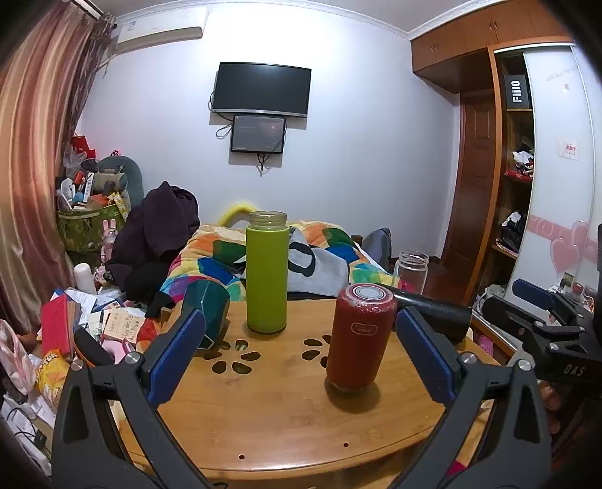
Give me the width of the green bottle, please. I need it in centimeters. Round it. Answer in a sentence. The green bottle is approximately 6 cm in width.
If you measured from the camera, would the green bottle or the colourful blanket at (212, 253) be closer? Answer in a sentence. Between the green bottle and the colourful blanket, the one more in the foreground is the green bottle.
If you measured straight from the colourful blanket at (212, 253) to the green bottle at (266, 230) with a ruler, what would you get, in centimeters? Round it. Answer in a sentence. The estimated distance from the green bottle at (266, 230) to the colourful blanket at (212, 253) is 60 cm.
